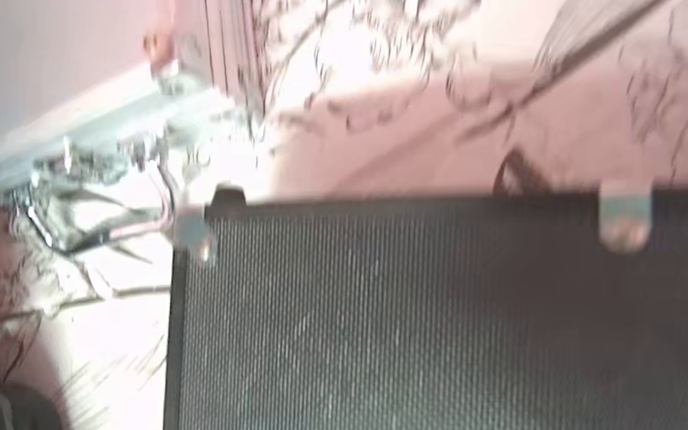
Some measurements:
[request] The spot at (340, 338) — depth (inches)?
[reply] About 6.4 inches from the camera.
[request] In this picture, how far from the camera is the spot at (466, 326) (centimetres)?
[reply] 14.8 centimetres or so.
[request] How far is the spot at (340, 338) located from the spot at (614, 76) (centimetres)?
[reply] Around 13.6 centimetres, point to point.
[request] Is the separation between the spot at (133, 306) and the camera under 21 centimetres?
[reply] no
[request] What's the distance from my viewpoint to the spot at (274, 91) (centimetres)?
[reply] Depth: 26.0 centimetres.
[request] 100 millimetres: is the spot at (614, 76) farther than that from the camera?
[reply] yes
